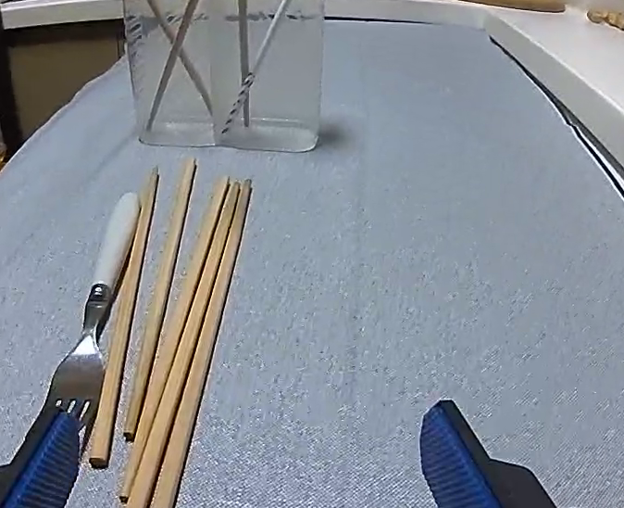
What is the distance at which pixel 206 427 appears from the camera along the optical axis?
0.678ft

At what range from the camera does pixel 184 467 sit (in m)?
0.190

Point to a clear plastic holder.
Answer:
[225, 44]

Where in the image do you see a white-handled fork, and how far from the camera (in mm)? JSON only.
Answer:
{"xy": [94, 303], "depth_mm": 256}

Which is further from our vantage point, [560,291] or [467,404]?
[560,291]

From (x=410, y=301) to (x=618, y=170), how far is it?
26.1 cm

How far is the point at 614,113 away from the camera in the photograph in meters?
0.407

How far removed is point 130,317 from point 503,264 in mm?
201

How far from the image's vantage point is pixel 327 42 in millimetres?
710

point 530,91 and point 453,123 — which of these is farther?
point 530,91

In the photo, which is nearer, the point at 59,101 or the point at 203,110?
the point at 203,110

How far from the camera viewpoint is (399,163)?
0.409 m

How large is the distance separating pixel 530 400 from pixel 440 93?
396 millimetres

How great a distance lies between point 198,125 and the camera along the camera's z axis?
422 millimetres

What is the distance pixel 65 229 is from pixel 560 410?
28.6cm

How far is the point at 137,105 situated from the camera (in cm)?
41.6

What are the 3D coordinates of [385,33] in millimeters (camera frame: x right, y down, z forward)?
(109, -310, 759)

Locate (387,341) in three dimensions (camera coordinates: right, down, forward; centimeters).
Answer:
(3.4, 3.9, 25.3)

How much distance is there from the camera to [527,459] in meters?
0.199
